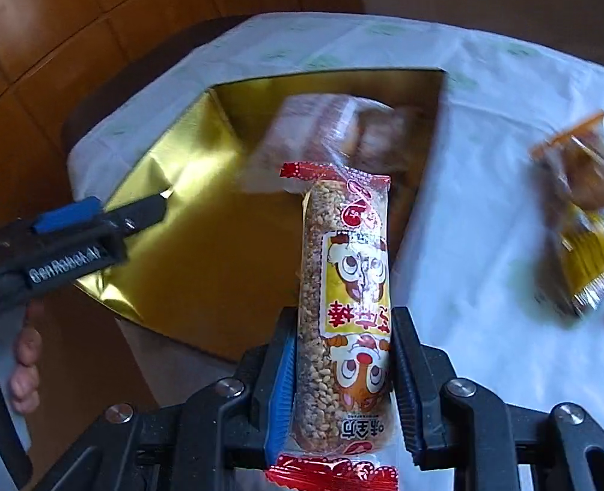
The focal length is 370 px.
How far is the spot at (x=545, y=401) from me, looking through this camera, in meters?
It's about 0.158 m away.
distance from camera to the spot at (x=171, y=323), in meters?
Close to 0.276 m.
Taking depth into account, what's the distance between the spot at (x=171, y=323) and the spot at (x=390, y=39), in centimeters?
I get 45.5 cm.
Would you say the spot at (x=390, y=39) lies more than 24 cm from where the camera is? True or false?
True.
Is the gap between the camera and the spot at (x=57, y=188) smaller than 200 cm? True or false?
True.
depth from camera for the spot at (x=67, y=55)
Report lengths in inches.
Roughly 36.1 in.
